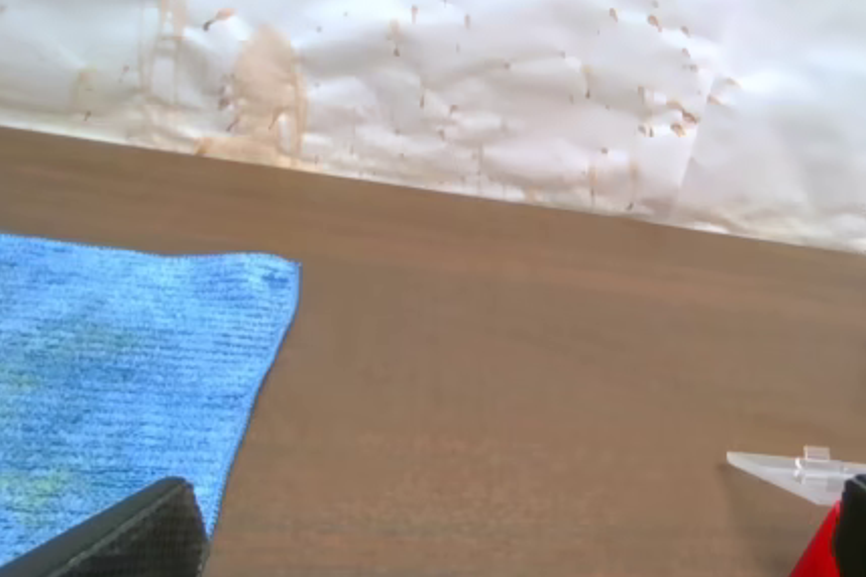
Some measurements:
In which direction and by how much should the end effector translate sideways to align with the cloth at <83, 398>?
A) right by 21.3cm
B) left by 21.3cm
B
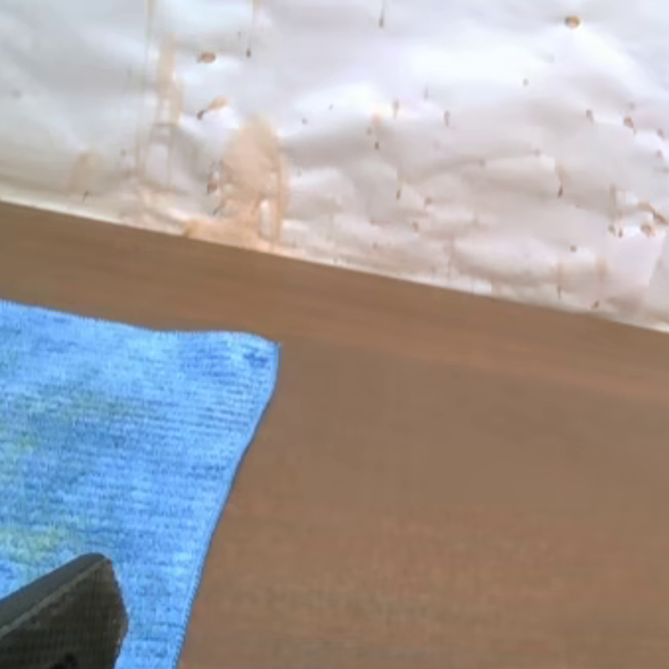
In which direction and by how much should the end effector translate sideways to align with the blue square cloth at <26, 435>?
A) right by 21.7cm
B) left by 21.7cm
B
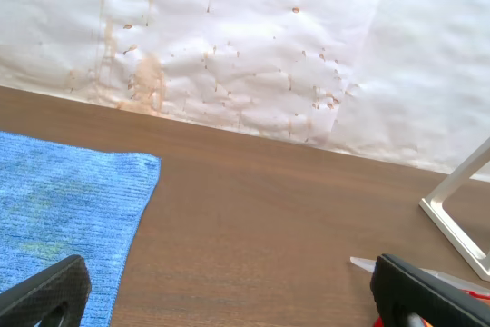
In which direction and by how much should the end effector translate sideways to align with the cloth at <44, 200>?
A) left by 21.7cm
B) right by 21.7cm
A
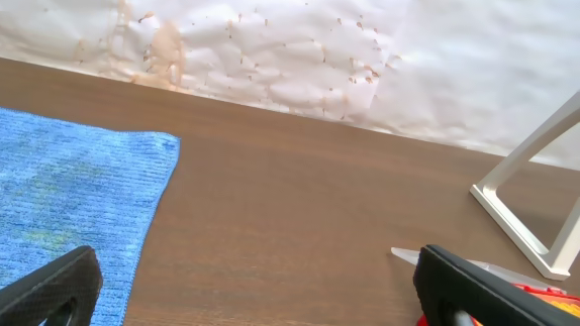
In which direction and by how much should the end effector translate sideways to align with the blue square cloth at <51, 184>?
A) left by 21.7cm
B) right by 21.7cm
A
